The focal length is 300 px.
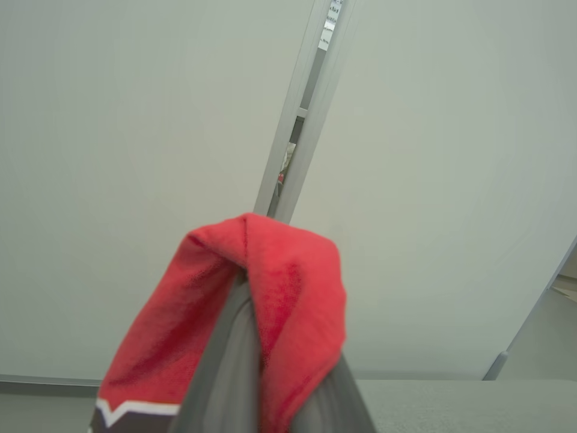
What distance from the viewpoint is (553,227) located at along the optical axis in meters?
0.915

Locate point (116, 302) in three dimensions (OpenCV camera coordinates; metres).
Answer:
(-0.352, 0.176, 0.570)

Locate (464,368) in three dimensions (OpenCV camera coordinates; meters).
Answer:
(0.587, 0.509, 1.012)

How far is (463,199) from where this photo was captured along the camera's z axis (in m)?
0.766

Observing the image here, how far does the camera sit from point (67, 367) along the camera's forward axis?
0.578 metres

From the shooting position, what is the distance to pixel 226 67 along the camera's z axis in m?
0.492

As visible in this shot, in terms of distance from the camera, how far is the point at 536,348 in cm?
185.6

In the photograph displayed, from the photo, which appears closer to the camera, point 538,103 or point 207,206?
point 207,206

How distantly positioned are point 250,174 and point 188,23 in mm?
275

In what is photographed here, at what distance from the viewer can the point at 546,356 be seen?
5.898 feet

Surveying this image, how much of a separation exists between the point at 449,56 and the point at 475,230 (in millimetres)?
446

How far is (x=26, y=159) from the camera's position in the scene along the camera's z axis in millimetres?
438

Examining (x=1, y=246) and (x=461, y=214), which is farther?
(x=461, y=214)

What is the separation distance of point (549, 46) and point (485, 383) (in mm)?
755

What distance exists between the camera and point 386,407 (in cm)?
44.5

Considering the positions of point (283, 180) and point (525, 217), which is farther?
point (525, 217)

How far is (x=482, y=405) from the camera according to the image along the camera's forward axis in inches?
20.42

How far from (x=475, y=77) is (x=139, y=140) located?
70.5cm

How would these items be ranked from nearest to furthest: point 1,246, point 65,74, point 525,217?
1. point 65,74
2. point 1,246
3. point 525,217

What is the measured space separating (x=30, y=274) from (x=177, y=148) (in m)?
0.364

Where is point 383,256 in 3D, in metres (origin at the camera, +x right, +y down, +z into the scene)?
(0.232, 0.099, 0.747)

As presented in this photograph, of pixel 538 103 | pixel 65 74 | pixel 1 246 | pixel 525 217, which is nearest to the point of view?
pixel 65 74

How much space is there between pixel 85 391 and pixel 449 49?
1.106 m
